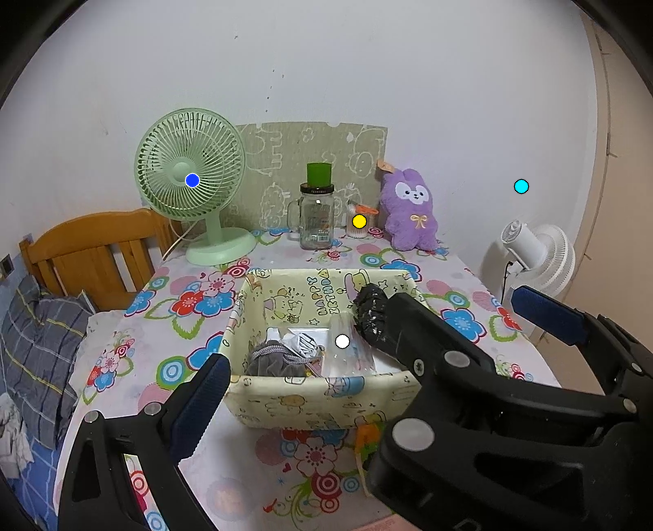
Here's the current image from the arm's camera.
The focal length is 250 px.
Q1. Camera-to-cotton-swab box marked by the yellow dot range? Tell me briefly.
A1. About 23.1 inches from the camera.

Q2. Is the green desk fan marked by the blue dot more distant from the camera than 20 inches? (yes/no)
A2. No

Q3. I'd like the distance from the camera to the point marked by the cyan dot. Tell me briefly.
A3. Maybe 25.4 inches.

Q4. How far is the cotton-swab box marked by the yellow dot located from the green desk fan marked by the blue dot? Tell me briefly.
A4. Around 15.1 inches, point to point.

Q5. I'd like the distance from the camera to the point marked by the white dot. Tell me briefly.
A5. Depth: 9.9 inches.

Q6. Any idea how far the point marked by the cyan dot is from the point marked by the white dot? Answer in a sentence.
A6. It comes to 34.7 inches.

